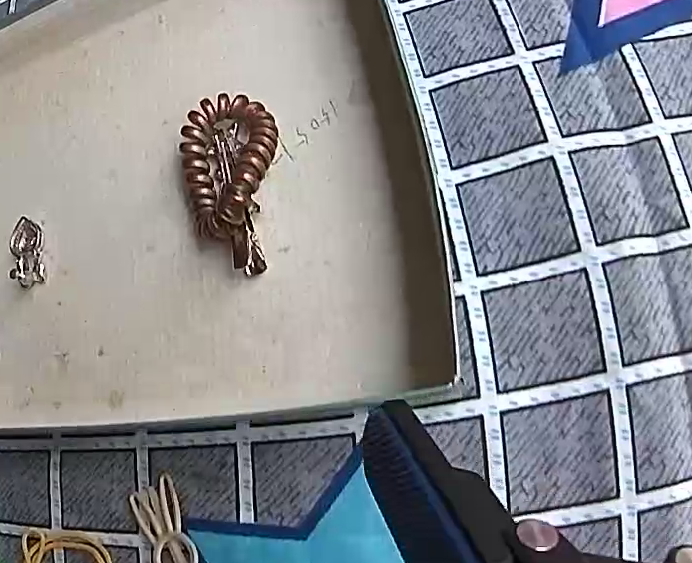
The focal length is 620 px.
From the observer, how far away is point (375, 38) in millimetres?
234

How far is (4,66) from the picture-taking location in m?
0.290

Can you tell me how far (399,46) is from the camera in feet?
0.631

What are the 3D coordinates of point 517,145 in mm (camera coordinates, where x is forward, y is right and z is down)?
(209, 63, -46)

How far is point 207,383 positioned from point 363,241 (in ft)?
0.248

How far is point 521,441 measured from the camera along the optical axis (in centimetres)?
18.8

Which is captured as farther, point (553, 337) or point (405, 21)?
point (405, 21)

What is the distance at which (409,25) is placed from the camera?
235 millimetres

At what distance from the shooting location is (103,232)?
24.5 cm

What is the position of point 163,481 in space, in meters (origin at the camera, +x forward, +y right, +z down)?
(0.214, -0.065, 0.076)

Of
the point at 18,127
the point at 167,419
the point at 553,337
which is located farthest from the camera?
the point at 18,127

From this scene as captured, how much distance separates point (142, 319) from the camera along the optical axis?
0.754 ft

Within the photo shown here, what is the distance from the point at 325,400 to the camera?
8.11 inches

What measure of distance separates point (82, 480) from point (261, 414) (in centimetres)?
8.8

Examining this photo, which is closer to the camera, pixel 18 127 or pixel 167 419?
pixel 167 419

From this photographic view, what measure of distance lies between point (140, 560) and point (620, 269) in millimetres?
199

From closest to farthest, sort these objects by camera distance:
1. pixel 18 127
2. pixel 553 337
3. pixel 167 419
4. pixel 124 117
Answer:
pixel 553 337 → pixel 167 419 → pixel 124 117 → pixel 18 127

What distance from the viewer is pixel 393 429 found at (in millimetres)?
108

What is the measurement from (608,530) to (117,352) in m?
0.193

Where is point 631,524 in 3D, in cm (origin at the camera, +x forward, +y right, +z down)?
(17.0, 9.6, 7.5)

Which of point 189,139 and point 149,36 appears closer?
point 189,139

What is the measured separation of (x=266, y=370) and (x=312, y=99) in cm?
10.5

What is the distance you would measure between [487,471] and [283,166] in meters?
0.132
